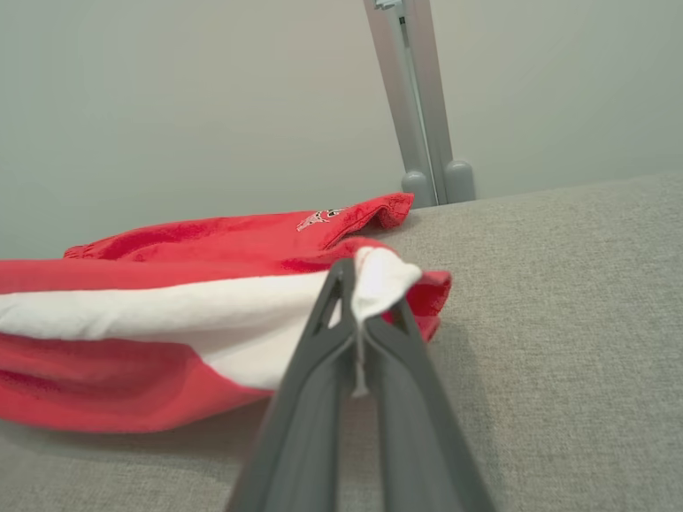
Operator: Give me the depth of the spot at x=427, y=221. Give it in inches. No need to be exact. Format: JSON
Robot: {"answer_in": 12}
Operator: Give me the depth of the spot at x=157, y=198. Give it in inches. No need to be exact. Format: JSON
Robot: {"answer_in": 28}
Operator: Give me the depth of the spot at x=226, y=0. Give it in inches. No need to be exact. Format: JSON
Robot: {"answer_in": 20}
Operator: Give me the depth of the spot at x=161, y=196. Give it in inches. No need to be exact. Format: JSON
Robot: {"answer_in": 28}
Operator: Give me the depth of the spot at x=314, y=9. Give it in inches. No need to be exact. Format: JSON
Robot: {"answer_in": 20}
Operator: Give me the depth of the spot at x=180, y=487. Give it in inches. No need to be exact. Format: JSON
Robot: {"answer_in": 8}
